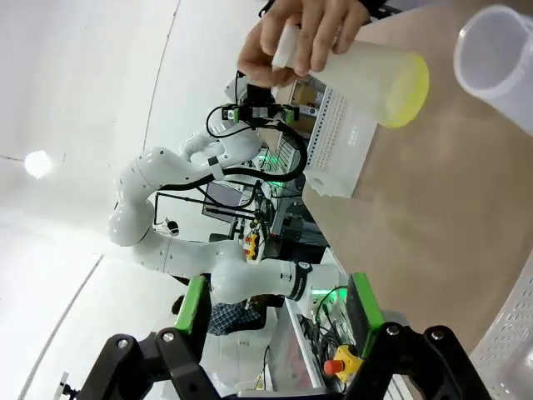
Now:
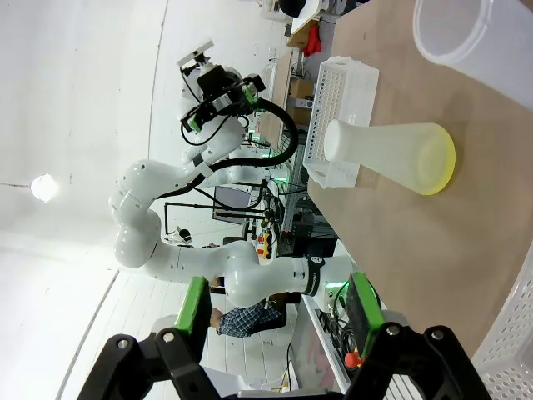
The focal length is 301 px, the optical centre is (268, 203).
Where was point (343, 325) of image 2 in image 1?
[324, 332]
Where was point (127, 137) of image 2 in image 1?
[126, 123]
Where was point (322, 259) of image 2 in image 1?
[310, 265]
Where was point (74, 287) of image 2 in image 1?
[57, 267]
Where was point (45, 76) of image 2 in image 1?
[52, 52]
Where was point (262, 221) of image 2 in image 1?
[251, 221]
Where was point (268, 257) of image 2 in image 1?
[254, 258]
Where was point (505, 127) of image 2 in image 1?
[506, 156]
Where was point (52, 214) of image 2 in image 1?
[42, 191]
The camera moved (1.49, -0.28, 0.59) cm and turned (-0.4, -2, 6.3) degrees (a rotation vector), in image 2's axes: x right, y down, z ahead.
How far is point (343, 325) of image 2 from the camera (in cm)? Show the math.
In image 1: (324, 332)
Lens distortion: too large to triangulate
Depth ≈ 88.5 cm
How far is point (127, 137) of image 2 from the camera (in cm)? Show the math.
In image 1: (126, 123)
Lens distortion: too large to triangulate
Depth ≈ 404.1 cm
